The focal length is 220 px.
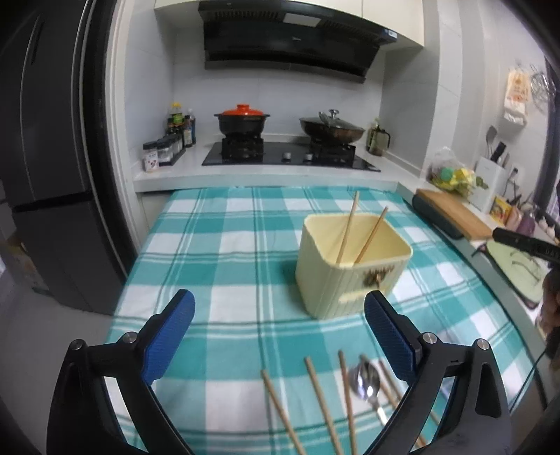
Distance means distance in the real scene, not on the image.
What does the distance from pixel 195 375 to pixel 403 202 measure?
0.85 metres

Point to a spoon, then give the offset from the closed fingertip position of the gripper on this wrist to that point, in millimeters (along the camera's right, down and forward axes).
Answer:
(365, 382), offset (116, 163, 88)

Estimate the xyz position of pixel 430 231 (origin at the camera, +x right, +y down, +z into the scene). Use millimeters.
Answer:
(501, -2, 584)

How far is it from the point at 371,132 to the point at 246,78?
0.81 m

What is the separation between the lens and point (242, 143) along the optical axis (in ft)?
2.86

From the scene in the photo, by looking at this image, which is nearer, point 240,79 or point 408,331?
point 408,331

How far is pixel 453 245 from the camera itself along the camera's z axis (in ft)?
1.65

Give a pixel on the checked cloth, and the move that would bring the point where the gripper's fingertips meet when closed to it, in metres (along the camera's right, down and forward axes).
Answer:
[224, 266], offset (-0.105, 0.033, 0.280)

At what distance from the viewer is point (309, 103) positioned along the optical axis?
42.36 inches

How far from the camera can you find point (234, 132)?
829mm

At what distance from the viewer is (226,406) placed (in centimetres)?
20.0

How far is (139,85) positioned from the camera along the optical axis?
1.755 feet

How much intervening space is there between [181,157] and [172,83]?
502 millimetres

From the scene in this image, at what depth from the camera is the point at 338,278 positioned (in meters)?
0.27

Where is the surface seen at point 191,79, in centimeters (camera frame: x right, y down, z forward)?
(-46.9, -82.5, 88.8)

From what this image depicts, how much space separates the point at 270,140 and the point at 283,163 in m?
0.45

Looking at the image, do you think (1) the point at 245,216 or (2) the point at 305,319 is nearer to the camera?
(2) the point at 305,319

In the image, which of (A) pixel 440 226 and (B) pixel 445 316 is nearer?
(B) pixel 445 316

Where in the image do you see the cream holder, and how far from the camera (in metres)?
(349,270), 0.259 metres

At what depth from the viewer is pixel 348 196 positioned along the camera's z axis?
2.371ft
